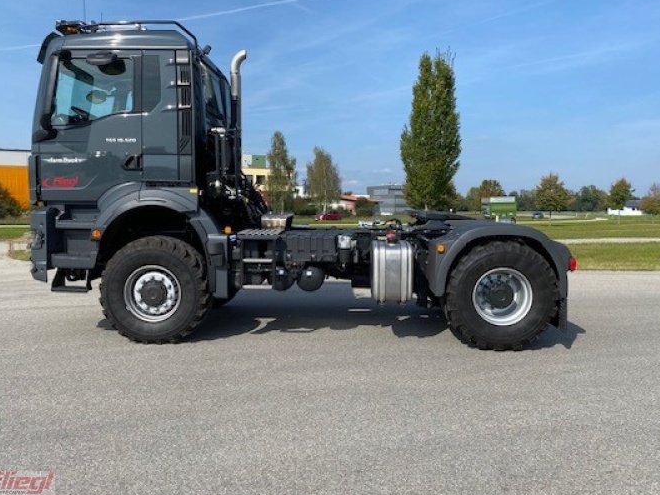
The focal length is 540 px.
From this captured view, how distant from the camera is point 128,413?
3.89m

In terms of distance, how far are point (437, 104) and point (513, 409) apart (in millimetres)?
23309

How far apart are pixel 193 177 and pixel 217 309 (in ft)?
8.53

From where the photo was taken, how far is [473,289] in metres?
5.51

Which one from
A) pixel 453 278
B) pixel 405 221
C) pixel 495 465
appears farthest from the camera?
pixel 405 221

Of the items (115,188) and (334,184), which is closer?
(115,188)

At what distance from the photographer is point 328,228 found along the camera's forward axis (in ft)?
21.2

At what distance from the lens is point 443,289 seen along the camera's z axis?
5.52 meters

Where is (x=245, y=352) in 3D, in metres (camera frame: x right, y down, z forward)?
(-0.86, 1.07, 5.48)

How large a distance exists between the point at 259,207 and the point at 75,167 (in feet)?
7.74

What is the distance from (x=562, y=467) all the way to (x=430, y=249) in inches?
115

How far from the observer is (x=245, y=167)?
7634mm

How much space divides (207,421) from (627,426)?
289 centimetres

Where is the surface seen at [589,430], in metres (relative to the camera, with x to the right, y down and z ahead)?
(1.75, 1.23, 3.61)

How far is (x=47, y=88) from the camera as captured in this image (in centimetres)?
576

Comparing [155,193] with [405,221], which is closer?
[155,193]

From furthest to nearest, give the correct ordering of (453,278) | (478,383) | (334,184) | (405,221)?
(334,184) → (405,221) → (453,278) → (478,383)

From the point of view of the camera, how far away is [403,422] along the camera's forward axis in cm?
373

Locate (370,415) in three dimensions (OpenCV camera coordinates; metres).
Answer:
(0.29, 1.20, 3.85)

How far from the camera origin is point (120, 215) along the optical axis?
5.67 meters

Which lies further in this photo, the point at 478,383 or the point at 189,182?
the point at 189,182

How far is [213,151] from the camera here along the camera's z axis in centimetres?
610

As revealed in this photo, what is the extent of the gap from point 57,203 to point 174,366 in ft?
7.94
